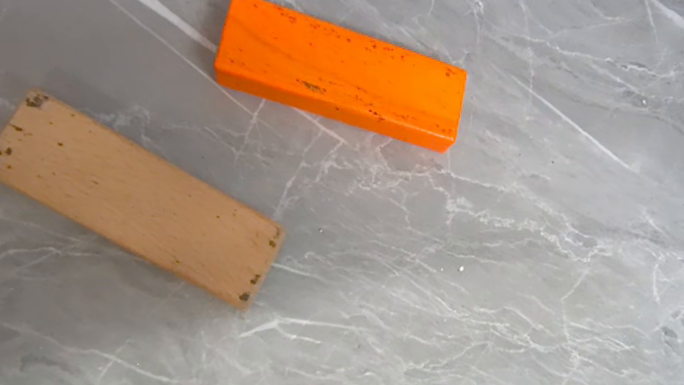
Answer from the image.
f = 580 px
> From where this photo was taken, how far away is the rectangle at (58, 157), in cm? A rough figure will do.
18 cm.
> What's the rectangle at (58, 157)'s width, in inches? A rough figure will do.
1 in.
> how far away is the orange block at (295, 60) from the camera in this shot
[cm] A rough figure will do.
20 cm.
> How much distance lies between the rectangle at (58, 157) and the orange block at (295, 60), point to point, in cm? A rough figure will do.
8 cm.
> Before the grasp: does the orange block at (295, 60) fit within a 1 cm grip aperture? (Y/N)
N.
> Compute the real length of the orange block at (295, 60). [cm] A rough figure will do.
9 cm.
